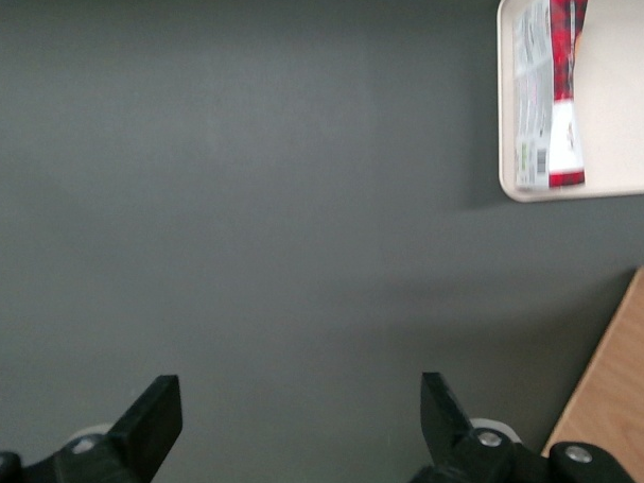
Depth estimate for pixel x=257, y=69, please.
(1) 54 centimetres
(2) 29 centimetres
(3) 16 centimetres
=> 1
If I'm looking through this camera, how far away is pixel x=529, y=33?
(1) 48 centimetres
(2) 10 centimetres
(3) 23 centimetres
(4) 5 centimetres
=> 1
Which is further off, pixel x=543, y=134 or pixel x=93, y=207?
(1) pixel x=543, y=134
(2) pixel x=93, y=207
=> 2
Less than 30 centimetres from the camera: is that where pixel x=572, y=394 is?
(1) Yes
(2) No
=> 2
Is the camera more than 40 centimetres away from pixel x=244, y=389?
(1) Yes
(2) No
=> 1
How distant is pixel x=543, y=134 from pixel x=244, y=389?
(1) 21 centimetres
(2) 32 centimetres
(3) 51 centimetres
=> 3
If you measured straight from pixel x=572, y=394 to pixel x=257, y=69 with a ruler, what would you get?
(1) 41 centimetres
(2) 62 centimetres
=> 2
